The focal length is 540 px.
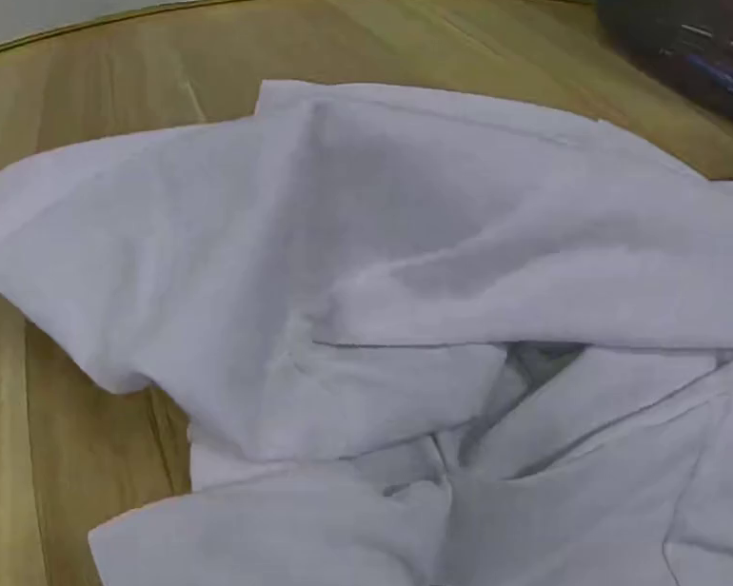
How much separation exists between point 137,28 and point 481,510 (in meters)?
0.413

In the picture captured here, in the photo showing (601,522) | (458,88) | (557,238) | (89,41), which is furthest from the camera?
(89,41)

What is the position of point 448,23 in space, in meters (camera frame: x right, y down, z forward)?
(0.064, -0.220, 0.405)

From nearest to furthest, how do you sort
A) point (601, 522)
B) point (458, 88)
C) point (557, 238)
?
point (601, 522)
point (557, 238)
point (458, 88)

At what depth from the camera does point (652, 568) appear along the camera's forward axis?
0.402ft

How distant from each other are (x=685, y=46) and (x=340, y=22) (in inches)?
10.39

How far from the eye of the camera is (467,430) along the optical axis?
138mm

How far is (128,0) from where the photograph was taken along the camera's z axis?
1.233 feet

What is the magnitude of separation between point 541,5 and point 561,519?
0.529 metres

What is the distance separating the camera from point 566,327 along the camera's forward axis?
149 millimetres

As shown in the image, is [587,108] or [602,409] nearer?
[602,409]

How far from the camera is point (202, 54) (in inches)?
12.82

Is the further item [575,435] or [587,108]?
[587,108]

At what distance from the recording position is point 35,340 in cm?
15.9

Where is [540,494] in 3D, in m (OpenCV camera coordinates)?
(0.045, 0.051, 0.128)

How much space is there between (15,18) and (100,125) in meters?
0.210

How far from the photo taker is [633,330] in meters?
0.150

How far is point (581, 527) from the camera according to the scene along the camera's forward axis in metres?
0.126

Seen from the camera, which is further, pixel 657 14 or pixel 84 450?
pixel 657 14

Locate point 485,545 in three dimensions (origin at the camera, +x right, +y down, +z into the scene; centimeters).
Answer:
(2.9, 6.1, 12.0)

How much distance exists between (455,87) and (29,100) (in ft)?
0.849

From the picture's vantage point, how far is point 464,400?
138mm

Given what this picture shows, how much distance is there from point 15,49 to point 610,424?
470 millimetres
